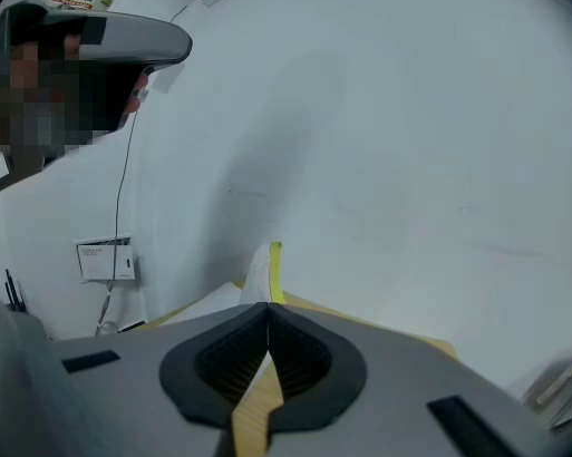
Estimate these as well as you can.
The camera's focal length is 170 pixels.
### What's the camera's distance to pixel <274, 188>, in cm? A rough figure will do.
45 cm

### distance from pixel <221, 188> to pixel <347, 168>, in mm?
397 mm

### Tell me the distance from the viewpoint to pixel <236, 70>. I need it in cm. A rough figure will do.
45 cm

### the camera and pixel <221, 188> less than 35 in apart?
yes

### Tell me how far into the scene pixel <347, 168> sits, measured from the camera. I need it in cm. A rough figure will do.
37 cm

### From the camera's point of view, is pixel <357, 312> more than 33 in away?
no

